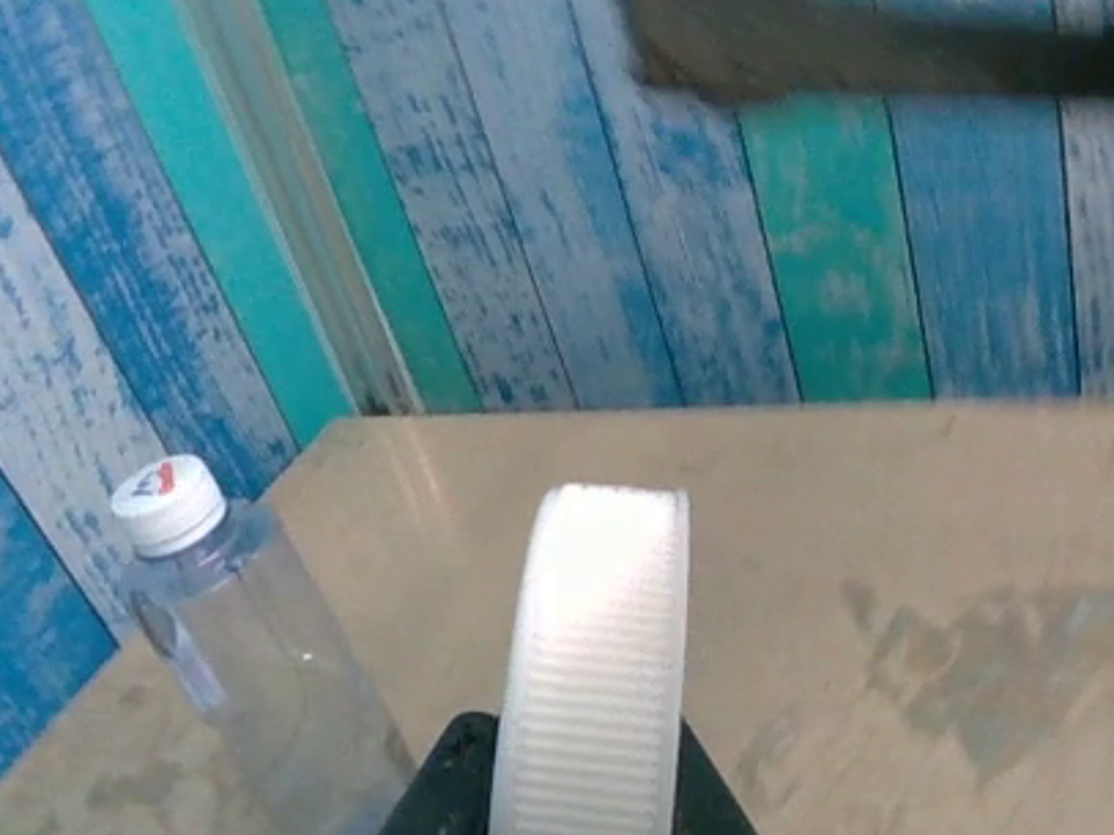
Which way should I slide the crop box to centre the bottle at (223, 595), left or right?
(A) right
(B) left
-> (B)
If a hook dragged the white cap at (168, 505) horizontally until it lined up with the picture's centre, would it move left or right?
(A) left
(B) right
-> (B)
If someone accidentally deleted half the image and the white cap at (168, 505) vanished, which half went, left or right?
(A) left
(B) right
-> (A)
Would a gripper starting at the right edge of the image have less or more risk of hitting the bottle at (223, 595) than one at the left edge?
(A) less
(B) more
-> (A)
